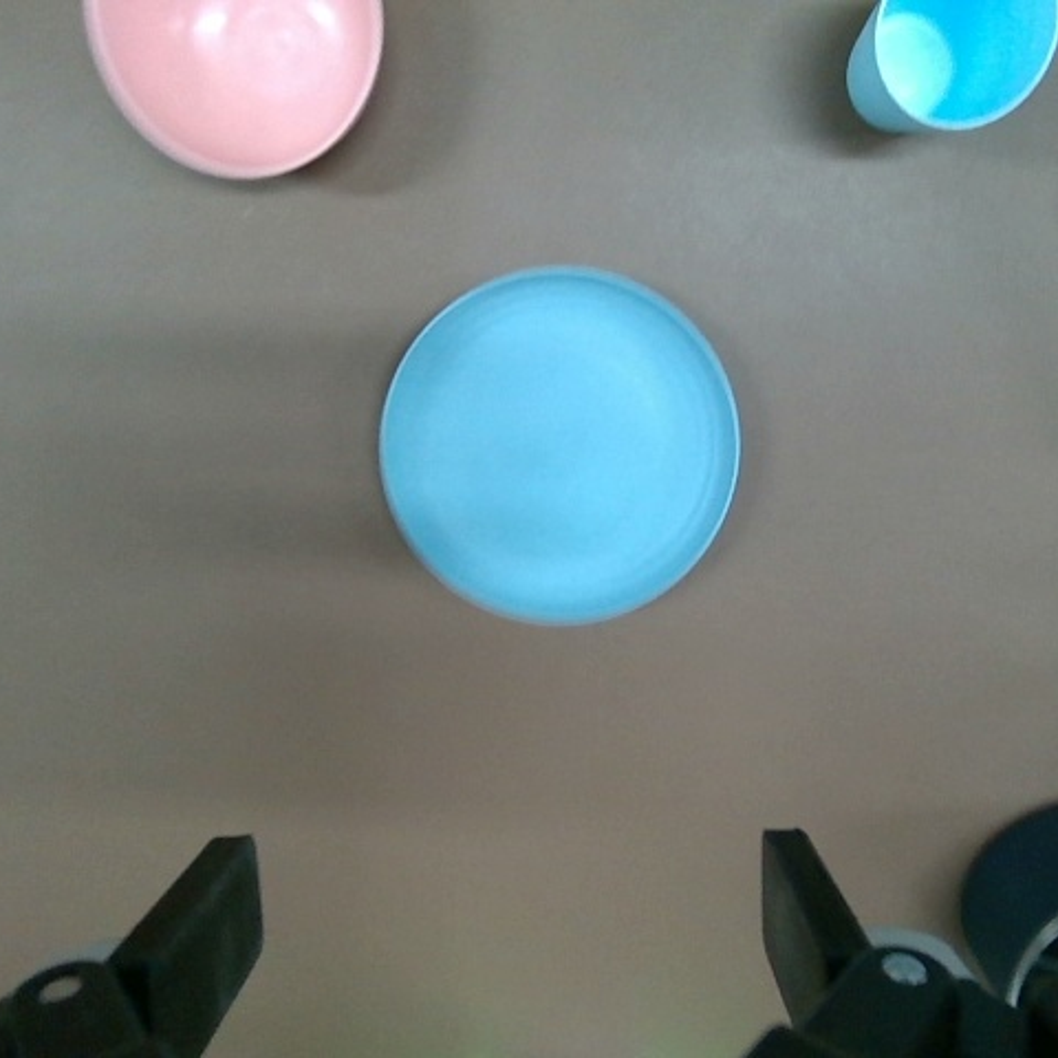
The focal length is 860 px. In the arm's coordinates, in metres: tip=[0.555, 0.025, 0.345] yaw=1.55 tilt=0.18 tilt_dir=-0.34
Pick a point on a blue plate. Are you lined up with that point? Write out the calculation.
Blue plate: pixel (560, 435)
Where the gripper would land: (579, 464)
Error right in the picture ≈ -0.011 m
Error up in the picture ≈ 0.017 m
Picture right, in the arm's axes = (cos(yaw), sin(yaw)) = (cos(1.55), sin(1.55)) = (0.021, 1.000)
Picture up, in the arm's axes = (-sin(yaw), cos(yaw)) = (-1.000, 0.021)
Move = error right · picture right + error up · picture up = -0.011 · (0.021, 1.000) + 0.017 · (-1.000, 0.021) = (-0.017, -0.011) m
New position = tip + move = (0.555, 0.025) + (-0.017, -0.011) = (0.538, 0.014) m
Distance to move = √((-0.017)² + (-0.011)²) = 0.02025 m
Lined up (within 0.02 m)? 0.02025 ≥ 0.02, so no
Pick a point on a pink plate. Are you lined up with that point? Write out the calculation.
Pink plate: pixel (243, 89)
Where the gripper would land: (579, 464)
Error right in the picture ≈ -0.173 m
Error up in the picture ≈ 0.200 m
Picture right, in the arm's axes = (cos(yaw), sin(yaw)) = (cos(1.55), sin(1.55)) = (0.021, 1.000)
Picture up, in the arm's axes = (-sin(yaw), cos(yaw)) = (-1.000, 0.021)
Move = error right · picture right + error up · picture up = -0.173 · (0.021, 1.000) + 0.200 · (-1.000, 0.021) = (-0.204, -0.169) m
New position = tip + move = (0.555, 0.025) + (-0.204, -0.169) = (0.351, -0.144) m
Distance to move = √((-0.204)² + (-0.169)²) = 0.265 m
Lined up (within 0.02 m)? 0.265 ≥ 0.02, so no
